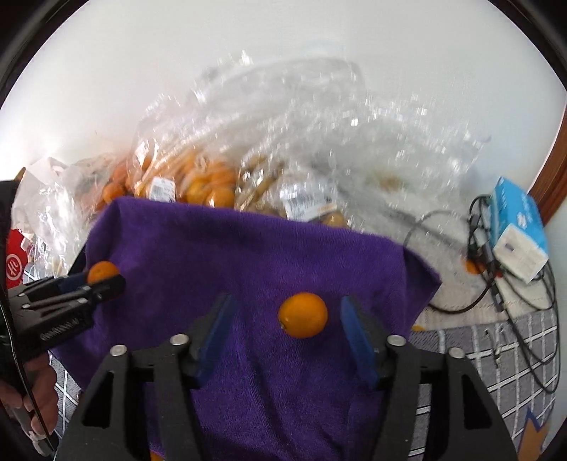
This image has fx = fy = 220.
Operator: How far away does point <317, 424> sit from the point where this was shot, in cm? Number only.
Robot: 11.2
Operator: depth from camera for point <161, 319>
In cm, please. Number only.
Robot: 16.2
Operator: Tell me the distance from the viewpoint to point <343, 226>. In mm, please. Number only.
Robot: 192
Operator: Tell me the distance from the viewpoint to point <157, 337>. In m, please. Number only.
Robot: 0.152
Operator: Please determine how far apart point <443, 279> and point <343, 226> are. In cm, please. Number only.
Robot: 12.0
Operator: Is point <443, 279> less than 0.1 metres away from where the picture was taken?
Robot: No
